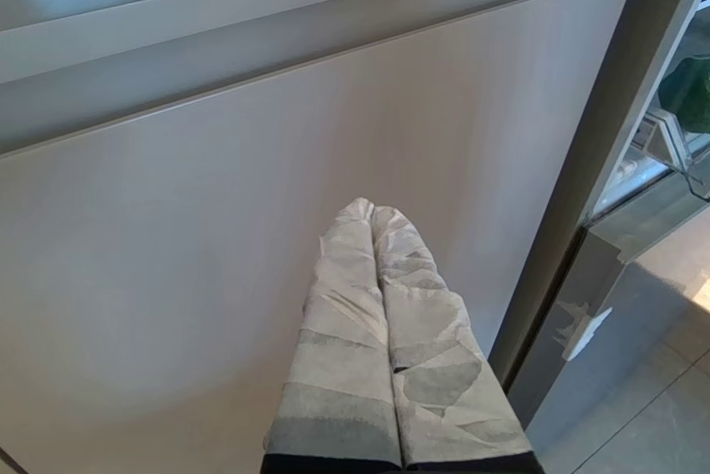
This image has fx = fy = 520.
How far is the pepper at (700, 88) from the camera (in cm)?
60.0
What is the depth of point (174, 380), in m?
0.357
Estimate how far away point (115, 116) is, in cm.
23.1
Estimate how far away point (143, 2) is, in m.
0.192
